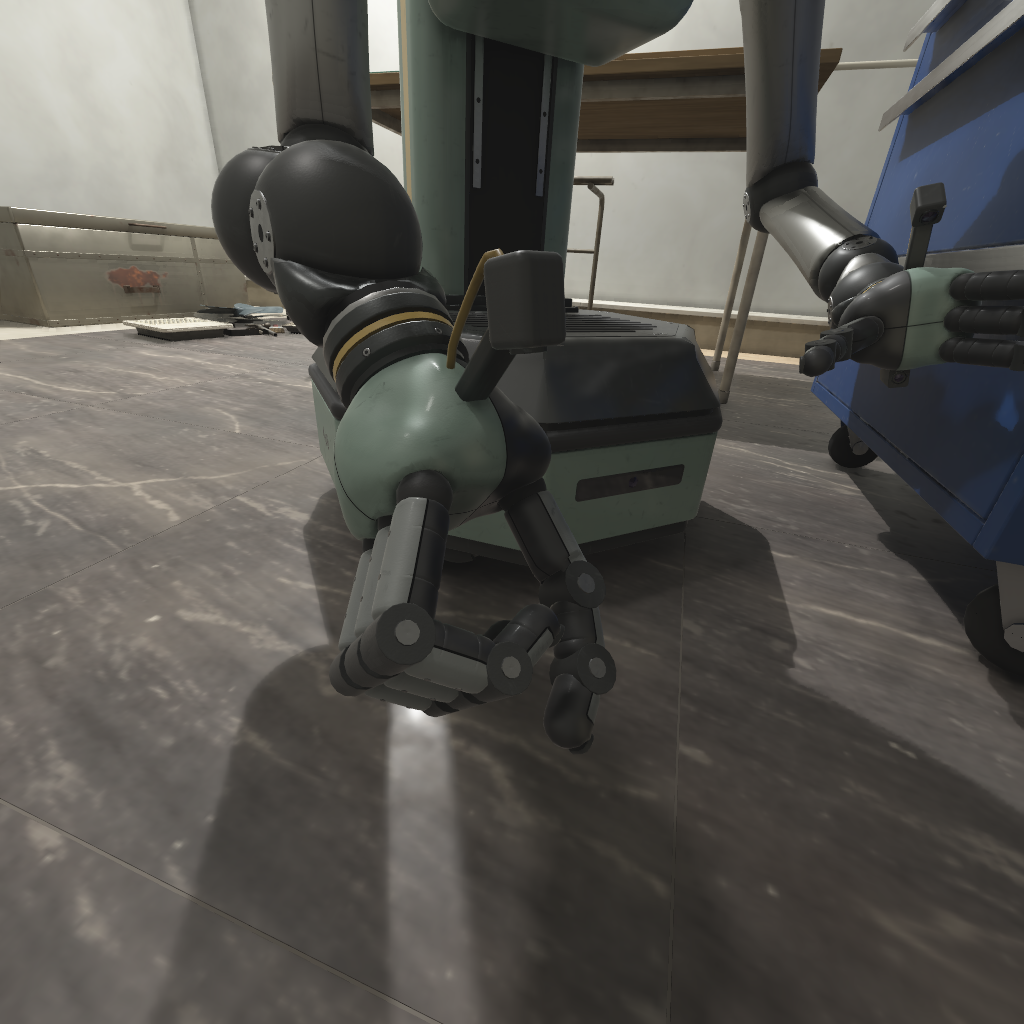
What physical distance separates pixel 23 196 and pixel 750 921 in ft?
11.848

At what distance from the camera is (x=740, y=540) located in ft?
2.161

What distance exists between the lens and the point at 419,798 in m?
0.318

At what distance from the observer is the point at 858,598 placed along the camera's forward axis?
550 millimetres

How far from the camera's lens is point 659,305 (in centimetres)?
263.3

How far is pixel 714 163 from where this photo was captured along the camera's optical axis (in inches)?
93.13

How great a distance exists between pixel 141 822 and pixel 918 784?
515mm

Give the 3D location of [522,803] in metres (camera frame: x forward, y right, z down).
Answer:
(0.319, 0.007, 0.190)

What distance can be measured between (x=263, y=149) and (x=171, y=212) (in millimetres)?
3700

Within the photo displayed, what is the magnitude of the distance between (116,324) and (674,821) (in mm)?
2751

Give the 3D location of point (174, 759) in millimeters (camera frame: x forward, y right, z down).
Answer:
(333, -230, 169)

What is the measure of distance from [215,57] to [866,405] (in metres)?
4.068

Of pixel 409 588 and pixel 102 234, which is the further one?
pixel 102 234

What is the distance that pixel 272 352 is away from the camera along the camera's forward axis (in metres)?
1.719

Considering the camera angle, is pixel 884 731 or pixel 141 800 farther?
pixel 884 731

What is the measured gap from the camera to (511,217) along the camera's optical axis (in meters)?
0.657

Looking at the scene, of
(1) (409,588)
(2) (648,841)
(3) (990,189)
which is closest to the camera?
(1) (409,588)

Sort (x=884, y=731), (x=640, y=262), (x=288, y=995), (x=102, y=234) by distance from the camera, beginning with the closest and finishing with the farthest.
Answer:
1. (x=288, y=995)
2. (x=884, y=731)
3. (x=102, y=234)
4. (x=640, y=262)

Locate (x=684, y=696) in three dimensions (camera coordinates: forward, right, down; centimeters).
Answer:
(40.8, 14.4, 15.4)

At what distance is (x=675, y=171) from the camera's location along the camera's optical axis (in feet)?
7.961

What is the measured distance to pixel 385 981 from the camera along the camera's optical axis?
23.7 cm

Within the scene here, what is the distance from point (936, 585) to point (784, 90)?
0.646 meters

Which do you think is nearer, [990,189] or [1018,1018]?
[1018,1018]
